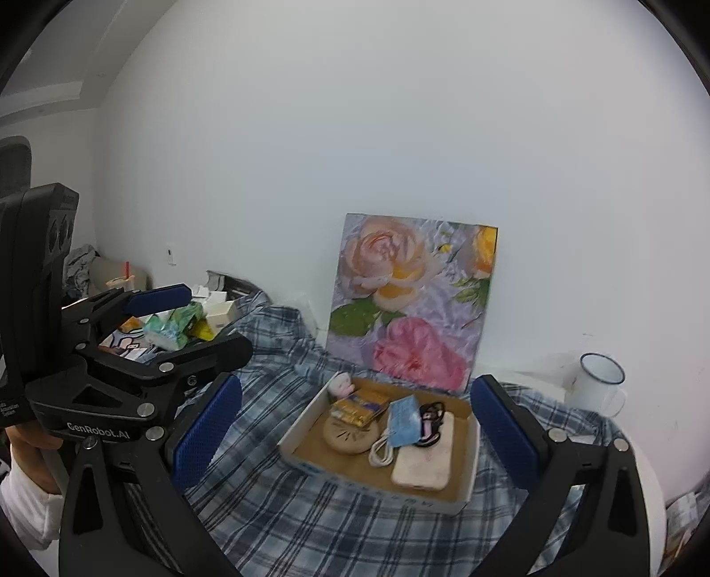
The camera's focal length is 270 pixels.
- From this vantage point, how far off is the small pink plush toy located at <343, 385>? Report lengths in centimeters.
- Approx. 41.3 centimeters
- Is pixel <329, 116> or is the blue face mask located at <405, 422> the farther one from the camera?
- Pixel <329, 116>
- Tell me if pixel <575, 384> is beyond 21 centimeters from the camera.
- Yep
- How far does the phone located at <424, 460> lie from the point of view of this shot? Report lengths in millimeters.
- Approx. 303 millimeters
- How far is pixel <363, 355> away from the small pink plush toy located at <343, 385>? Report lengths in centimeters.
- Approx. 12.6 centimeters
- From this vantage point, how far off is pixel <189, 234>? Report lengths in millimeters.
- Approx. 855 millimeters
